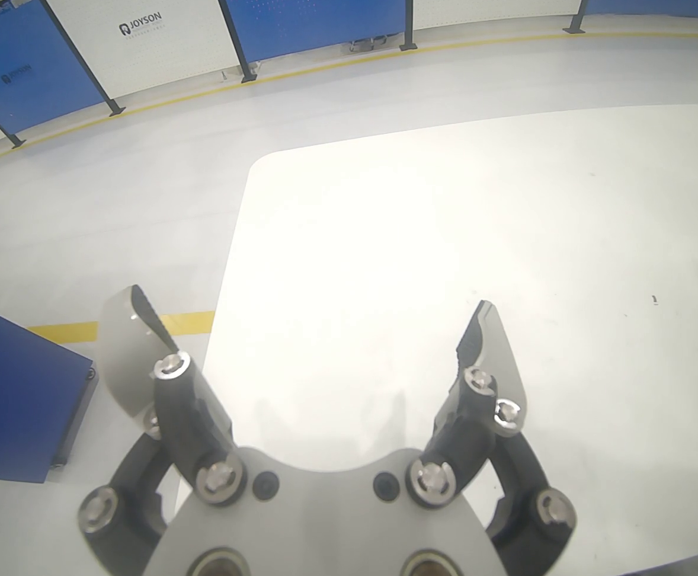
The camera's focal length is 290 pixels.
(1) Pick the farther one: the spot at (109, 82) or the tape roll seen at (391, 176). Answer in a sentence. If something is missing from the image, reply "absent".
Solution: absent
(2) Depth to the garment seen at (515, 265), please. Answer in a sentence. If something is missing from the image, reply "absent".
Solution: absent
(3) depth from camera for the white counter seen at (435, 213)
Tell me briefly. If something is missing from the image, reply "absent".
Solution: Looks like 0.39 m.
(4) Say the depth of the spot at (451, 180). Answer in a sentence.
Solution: I'd say 0.43 m.
